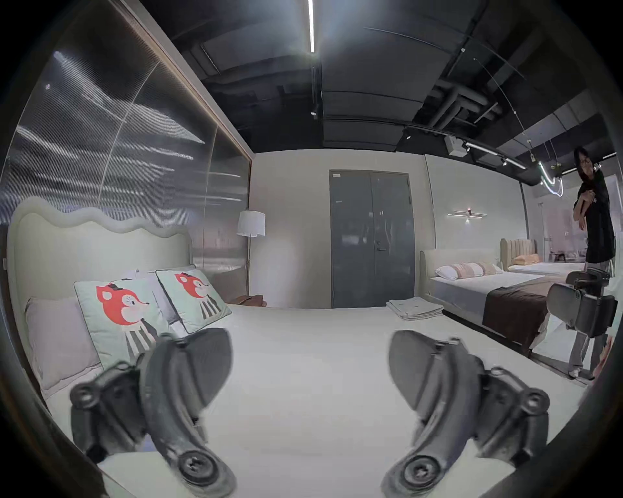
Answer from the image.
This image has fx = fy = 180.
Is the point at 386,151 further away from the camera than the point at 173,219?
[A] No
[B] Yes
[B]
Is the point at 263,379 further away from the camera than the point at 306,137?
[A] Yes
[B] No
[B]
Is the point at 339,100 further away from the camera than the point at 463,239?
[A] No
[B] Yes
[A]
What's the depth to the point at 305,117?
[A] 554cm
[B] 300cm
[B]
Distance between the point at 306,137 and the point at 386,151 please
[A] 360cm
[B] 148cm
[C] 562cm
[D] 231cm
[B]
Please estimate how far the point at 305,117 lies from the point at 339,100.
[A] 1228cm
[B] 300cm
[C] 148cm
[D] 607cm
[C]
